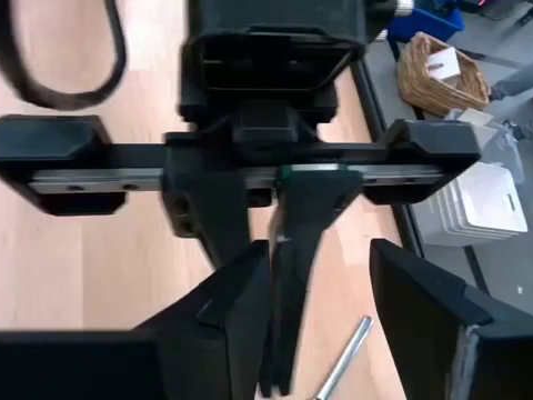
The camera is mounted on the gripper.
Along the direction of approach, how far does the thin shaft at [360, 335] lie ahead of the tips? Reply in plain English. -> The remaining forward travel before the fingers are even with the thin shaft at [360, 335] is 23.5 centimetres.
In the wrist-mounted camera's frame, is an up or a down shift needed to point at the thin shaft at [360, 335]? Reply in plain English. -> In this camera frame, the fingers aim at the thin shaft at [360, 335] once they move down.
Lateral offset, tool tip to the thin shaft at [360, 335]? Reply in plain English. -> Laterally, the thin shaft at [360, 335] lies away from the gripper tips by 7.3 centimetres right.
